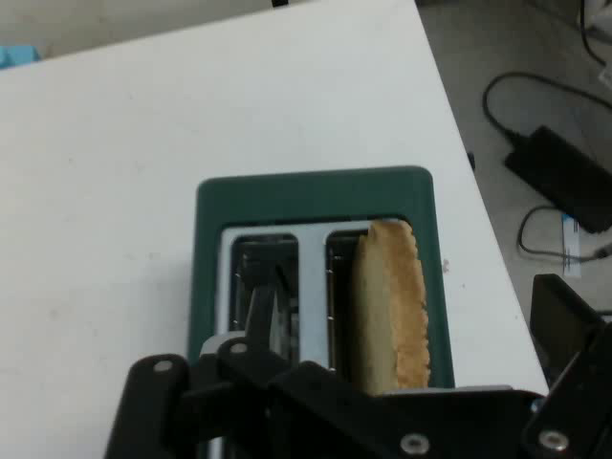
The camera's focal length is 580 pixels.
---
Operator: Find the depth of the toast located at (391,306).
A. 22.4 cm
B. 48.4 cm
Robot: A.
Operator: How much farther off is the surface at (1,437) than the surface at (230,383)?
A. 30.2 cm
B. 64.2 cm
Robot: A.
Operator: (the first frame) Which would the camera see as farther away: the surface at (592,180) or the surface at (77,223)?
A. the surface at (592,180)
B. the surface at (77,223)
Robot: A.
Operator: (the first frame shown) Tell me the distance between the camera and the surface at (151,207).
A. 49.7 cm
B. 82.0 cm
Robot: A.
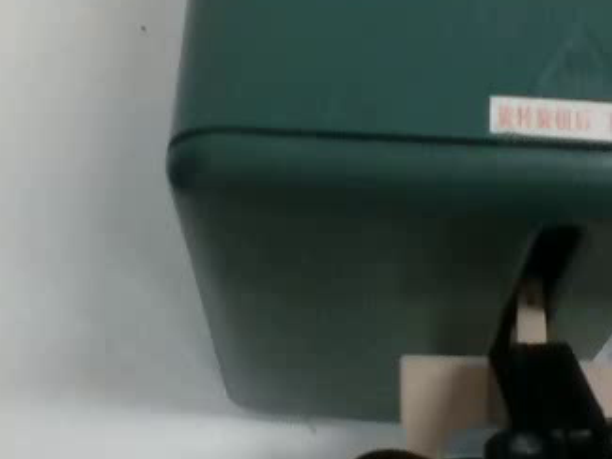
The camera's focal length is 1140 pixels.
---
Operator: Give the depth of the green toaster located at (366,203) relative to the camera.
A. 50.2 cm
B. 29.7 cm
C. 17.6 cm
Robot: C.
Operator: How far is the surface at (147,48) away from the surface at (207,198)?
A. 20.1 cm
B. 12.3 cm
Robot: A.
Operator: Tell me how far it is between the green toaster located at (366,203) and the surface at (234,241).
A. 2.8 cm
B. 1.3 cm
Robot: A.
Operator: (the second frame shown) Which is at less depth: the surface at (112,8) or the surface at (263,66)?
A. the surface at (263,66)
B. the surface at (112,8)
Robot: A.
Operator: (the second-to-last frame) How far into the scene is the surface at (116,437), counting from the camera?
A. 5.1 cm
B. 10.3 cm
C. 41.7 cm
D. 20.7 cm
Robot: B.
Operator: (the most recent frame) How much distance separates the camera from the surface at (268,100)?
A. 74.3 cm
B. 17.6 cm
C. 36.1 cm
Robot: B.
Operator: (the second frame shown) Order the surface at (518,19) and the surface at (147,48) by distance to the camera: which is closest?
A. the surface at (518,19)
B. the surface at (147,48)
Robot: A.
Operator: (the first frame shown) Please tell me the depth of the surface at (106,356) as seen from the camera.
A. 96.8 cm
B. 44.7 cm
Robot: B.
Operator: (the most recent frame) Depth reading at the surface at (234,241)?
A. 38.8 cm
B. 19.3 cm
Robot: B.
